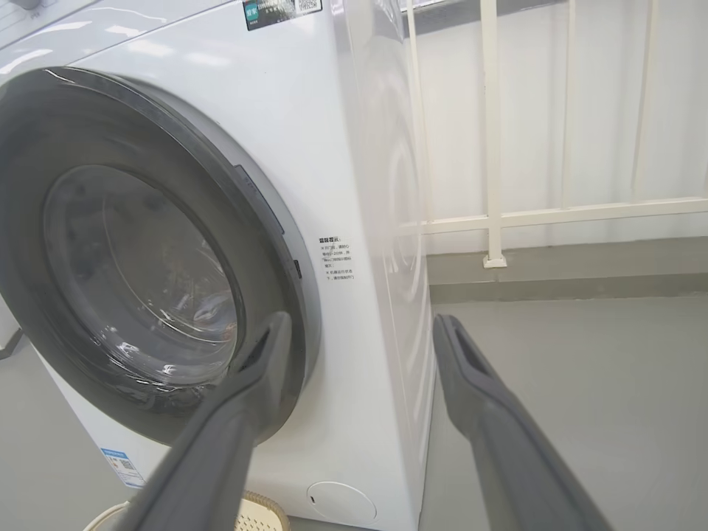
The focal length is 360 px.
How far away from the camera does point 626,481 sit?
1.776 feet

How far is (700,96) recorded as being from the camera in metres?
0.869

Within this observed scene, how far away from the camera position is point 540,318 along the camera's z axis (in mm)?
974

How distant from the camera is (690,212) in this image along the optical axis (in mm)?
940

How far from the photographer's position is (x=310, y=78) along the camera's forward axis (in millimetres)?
293

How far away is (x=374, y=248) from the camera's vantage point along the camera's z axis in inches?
14.11

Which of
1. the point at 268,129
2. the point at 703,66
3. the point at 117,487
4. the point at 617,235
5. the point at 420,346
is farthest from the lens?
the point at 617,235

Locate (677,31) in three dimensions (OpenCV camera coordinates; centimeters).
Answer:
(78.9, -57.2, 82.9)

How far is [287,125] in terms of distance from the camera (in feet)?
1.027

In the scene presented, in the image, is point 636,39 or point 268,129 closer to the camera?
point 268,129

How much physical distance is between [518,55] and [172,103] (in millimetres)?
957

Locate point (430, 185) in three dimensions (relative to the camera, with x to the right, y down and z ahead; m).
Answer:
(0.236, -0.248, 1.116)

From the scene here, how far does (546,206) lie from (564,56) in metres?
0.403

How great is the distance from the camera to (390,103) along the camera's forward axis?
464 millimetres

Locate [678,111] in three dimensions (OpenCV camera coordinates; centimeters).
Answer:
(84.0, -39.9, 89.5)

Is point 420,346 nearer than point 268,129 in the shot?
No

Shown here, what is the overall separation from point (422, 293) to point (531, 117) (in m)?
0.671

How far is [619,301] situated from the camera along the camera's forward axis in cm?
96.3

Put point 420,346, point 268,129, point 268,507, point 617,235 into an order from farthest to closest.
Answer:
point 617,235, point 420,346, point 268,507, point 268,129

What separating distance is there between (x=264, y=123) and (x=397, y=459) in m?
0.417

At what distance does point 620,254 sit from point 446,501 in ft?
2.987

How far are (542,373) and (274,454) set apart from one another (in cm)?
60.3

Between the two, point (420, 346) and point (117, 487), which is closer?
point (420, 346)
